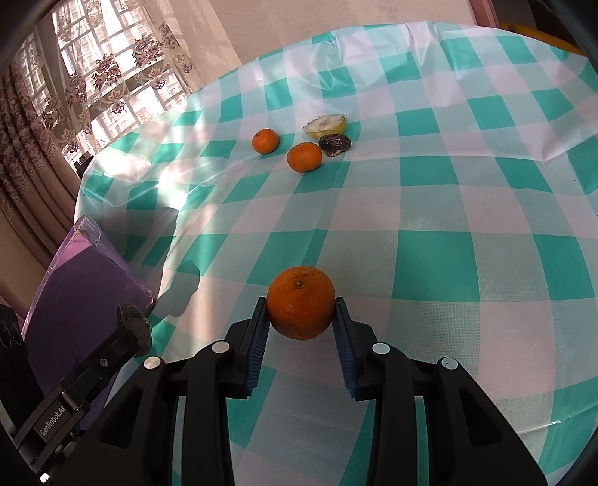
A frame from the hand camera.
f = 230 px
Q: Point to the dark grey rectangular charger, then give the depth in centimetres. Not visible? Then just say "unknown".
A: unknown
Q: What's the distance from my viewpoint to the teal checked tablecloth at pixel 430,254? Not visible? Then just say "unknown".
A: ~13.7 centimetres
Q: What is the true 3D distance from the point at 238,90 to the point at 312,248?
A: ~39.8 centimetres
